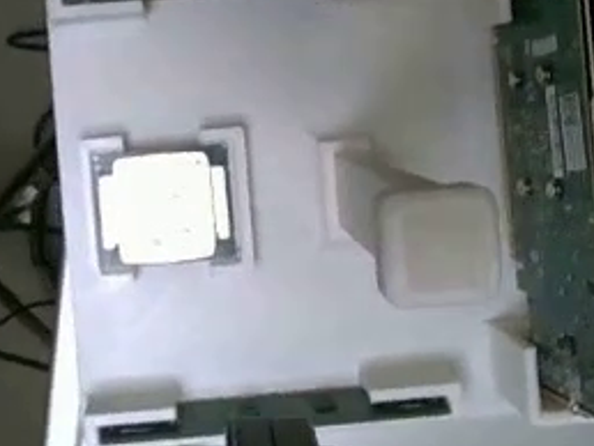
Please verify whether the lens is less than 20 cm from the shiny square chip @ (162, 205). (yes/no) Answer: no
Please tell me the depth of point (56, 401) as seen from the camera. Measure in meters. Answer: That's 0.377 m.
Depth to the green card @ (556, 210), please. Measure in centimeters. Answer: Depth: 32.9 cm.
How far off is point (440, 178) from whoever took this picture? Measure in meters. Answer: Depth: 0.373 m.
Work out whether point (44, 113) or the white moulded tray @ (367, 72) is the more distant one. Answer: My answer is point (44, 113).
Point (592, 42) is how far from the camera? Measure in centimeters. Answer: Roughly 29.9 cm from the viewpoint.
